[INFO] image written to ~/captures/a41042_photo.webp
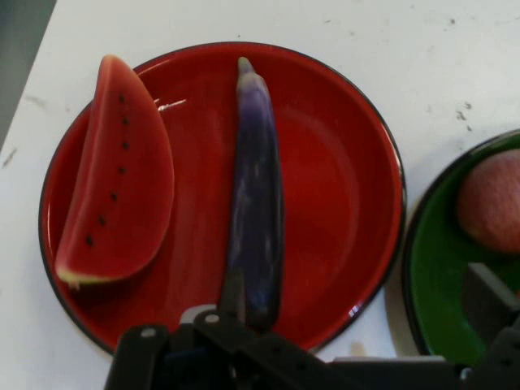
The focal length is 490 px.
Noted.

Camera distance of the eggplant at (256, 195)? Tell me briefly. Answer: It's about 31.9 cm away.
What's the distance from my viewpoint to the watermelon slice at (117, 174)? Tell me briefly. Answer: About 30.8 cm from the camera.
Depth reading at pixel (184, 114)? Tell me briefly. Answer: 39.1 cm.
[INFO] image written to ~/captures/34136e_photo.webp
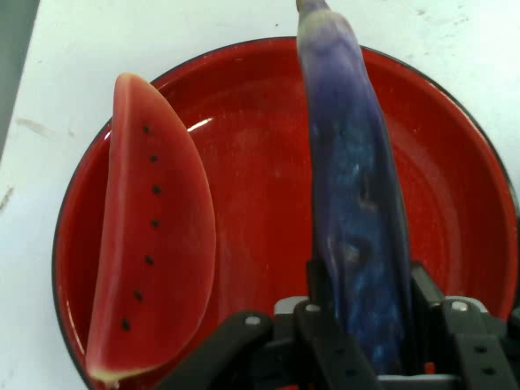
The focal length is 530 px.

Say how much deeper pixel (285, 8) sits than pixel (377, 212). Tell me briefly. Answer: Estimated 21.1 cm.
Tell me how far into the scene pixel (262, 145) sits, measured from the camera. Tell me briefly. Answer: Approximately 33.3 cm.
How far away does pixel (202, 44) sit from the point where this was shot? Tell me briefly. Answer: Roughly 37.2 cm from the viewpoint.
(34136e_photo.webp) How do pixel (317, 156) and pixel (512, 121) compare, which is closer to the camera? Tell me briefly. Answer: Pixel (317, 156), I think.
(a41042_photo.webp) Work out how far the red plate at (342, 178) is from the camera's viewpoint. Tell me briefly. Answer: The camera is 35.6 cm from the red plate at (342, 178).
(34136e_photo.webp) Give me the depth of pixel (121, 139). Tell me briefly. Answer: About 25.9 cm from the camera.
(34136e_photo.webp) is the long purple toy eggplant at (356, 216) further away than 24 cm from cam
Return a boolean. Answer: False
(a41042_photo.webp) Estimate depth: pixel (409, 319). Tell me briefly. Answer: The depth is 29.2 cm.
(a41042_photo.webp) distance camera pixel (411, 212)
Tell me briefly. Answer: I'd say 34.7 cm.
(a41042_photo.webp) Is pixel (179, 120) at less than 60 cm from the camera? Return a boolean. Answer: True
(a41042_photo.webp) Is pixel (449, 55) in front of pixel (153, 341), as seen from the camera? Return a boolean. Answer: False
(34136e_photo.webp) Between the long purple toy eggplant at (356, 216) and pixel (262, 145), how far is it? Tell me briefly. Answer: Best guess: 17.7 cm.
